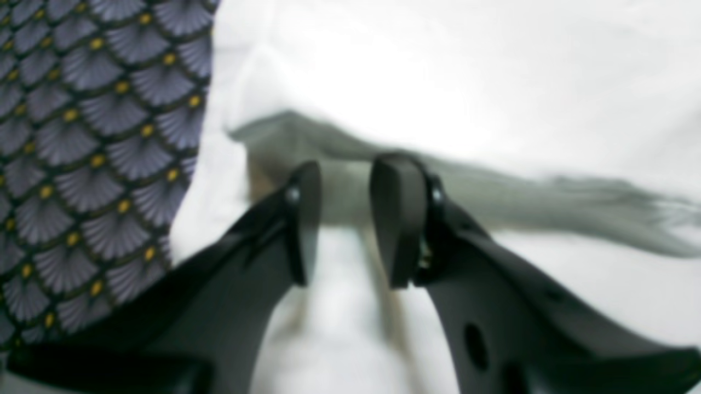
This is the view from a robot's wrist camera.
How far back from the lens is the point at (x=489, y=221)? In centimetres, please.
15.2

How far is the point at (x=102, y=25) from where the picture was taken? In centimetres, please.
16.6

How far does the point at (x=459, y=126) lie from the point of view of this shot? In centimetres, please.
15.9

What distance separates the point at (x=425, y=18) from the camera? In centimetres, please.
16.7

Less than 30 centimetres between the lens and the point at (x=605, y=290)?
yes

